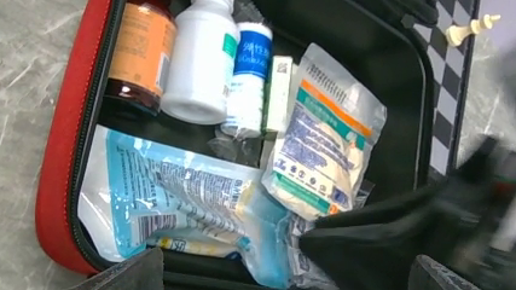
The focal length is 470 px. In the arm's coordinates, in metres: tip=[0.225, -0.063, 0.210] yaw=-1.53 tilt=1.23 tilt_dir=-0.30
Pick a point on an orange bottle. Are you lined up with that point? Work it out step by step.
Orange bottle: pixel (145, 36)
Going straight down, the gripper lands at: (80, 282)
Error right in the image ~ 0.004 m
Error up in the image ~ 0.144 m
Image right, in the arm's axes = (cos(yaw), sin(yaw)) = (cos(-1.53), sin(-1.53)) = (0.041, -0.999)
Image up, in the arm's axes = (-sin(yaw), cos(yaw)) = (0.999, 0.041)
Move = error right * image right + error up * image up = 0.004 * (0.041, -0.999) + 0.144 * (0.999, 0.041) = (0.144, 0.002) m
Goal = tip + move = (0.225, -0.063) + (0.144, 0.002) = (0.369, -0.061) m
Distance to move = sqrt(0.144**2 + 0.002**2) = 0.144 m
Lined up (within 0.02 m)? 0.144 >= 0.02, so no
